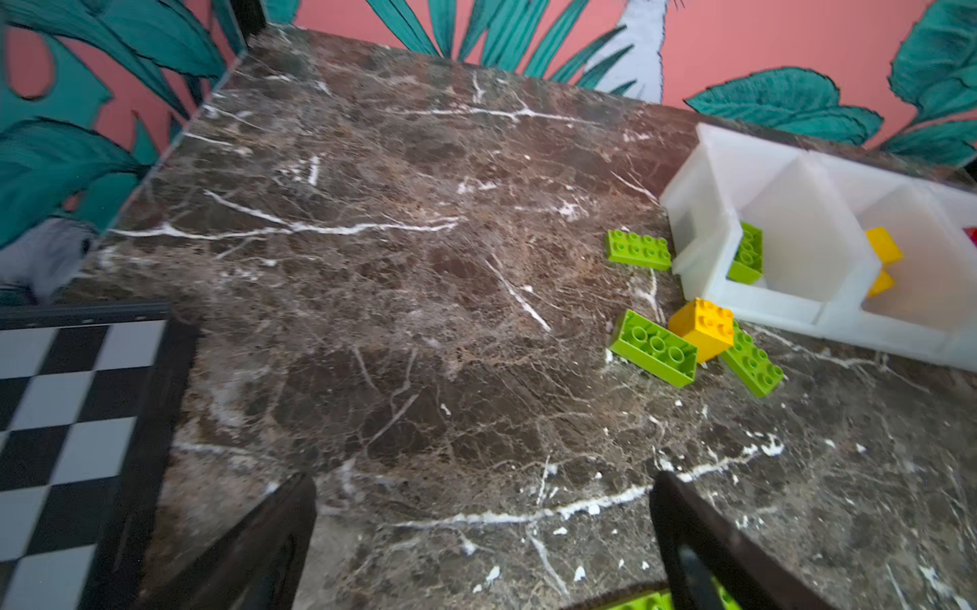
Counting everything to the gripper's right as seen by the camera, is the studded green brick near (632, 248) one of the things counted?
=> Yes.
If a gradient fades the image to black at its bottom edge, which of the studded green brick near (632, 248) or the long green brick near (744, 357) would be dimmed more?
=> The long green brick.
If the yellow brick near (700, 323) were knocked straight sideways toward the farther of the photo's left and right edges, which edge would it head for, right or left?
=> Left.
